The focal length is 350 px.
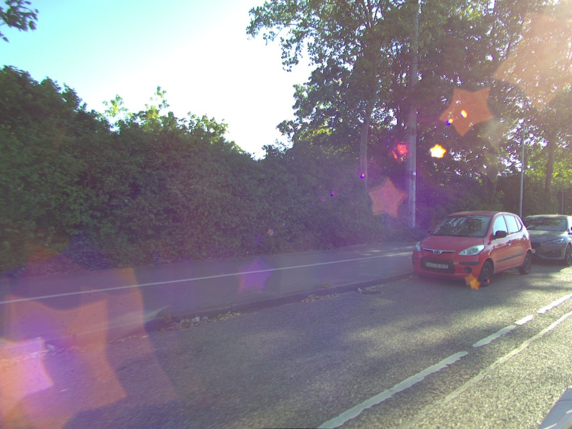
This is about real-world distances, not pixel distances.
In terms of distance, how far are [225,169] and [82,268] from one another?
4.70 metres

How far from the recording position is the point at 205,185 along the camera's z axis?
9.00 meters

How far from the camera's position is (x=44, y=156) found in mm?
8002

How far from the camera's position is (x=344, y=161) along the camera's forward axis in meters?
14.6

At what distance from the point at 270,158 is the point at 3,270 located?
771cm

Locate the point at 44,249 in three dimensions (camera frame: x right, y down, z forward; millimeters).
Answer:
(-4630, 647, 6956)

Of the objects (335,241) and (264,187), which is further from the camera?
(335,241)

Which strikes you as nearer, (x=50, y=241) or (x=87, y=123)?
(x=50, y=241)

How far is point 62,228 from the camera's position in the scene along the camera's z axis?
299 inches

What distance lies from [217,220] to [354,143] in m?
9.16

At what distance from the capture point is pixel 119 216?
25.5ft

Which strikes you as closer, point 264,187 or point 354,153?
point 264,187

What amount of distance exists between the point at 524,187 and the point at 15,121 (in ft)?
102

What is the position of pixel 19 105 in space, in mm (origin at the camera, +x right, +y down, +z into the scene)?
(-5629, -2216, 7633)

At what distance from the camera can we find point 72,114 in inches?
393

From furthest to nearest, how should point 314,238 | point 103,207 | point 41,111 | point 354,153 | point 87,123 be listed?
point 354,153 → point 314,238 → point 87,123 → point 41,111 → point 103,207

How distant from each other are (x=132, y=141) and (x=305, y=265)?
513cm

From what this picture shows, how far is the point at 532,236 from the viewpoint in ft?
28.5

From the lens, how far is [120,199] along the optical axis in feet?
25.3

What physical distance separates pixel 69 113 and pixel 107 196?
326 cm

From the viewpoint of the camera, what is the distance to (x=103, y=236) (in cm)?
758

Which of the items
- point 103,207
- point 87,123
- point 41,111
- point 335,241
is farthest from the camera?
point 335,241

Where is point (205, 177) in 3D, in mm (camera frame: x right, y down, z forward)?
(-2078, -921, 9283)
